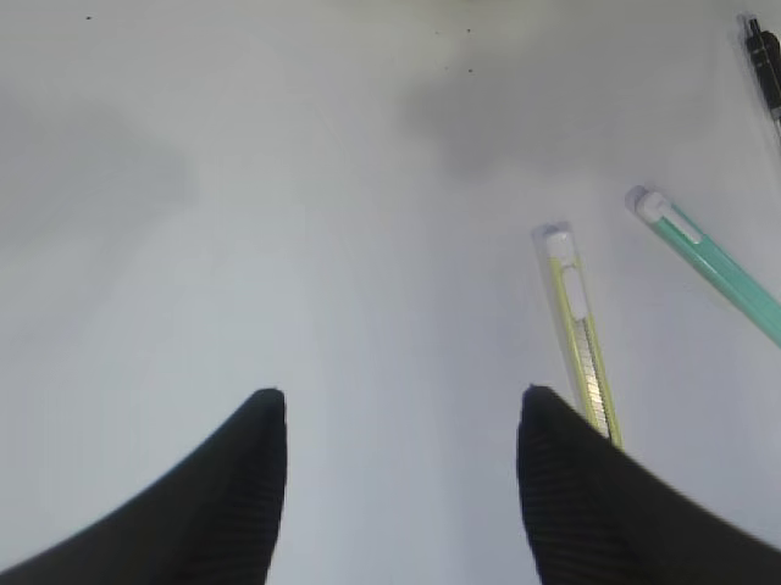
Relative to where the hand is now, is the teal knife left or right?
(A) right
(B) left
(A) right
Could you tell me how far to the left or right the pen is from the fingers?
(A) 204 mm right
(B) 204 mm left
(A) 204 mm right
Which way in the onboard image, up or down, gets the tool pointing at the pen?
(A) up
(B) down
(A) up
